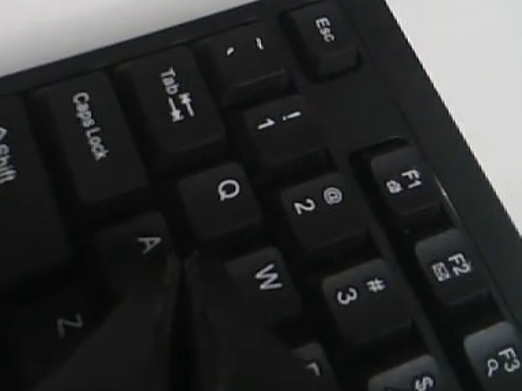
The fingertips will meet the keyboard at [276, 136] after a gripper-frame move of 21mm to the right, 27mm up and 31mm forward.
